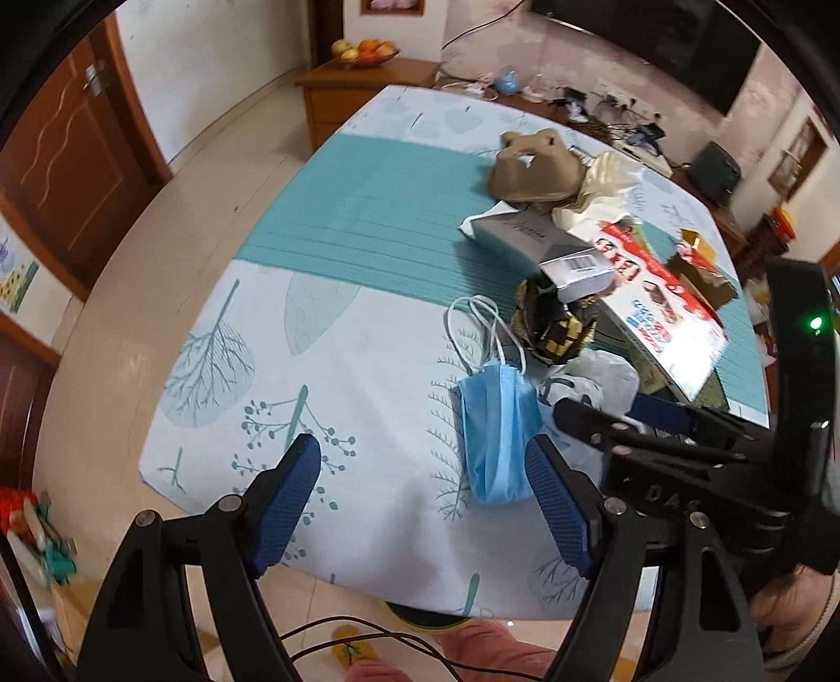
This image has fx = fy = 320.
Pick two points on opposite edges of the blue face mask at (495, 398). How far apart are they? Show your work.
Physical size ≈ 4.8 cm
Endpoints: (461, 403), (535, 393)
Apparent size = √((535 − 461)² + (403 − 393)²) = 75 px
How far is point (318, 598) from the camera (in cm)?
64.8
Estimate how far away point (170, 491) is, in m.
0.169
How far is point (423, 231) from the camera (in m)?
0.272
